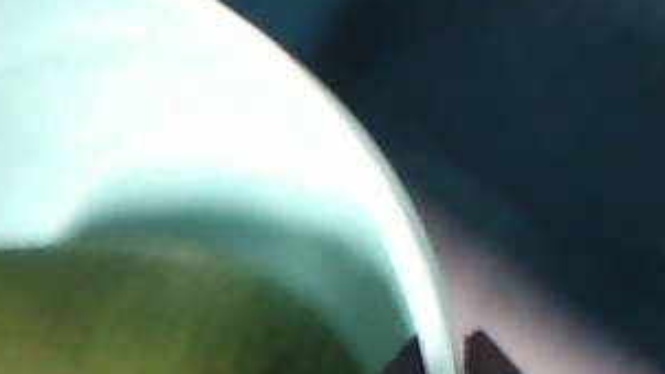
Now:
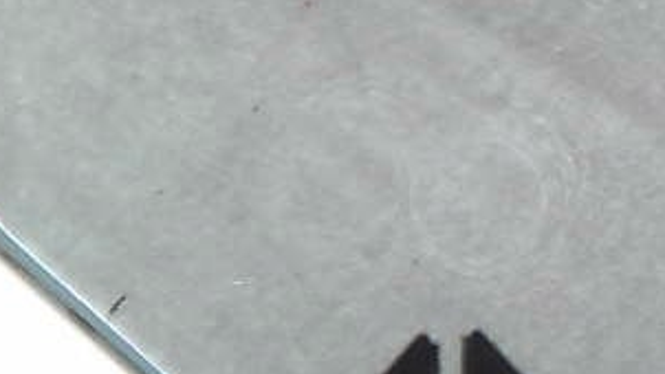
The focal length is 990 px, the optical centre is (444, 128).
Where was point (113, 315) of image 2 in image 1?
out of view
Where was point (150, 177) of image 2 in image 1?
out of view
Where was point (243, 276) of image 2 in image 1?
out of view
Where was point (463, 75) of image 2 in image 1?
out of view
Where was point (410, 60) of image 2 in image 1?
out of view
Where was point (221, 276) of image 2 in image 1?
out of view
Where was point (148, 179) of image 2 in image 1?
out of view
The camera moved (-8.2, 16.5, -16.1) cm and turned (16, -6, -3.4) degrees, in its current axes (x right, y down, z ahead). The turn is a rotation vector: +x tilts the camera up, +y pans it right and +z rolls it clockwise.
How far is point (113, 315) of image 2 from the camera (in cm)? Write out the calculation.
In image 1: out of view, so can't triangulate
Estimated depth ~ 37.8 cm
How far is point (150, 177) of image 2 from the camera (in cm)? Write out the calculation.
In image 1: out of view, so can't triangulate
Estimated depth ~ 39.8 cm
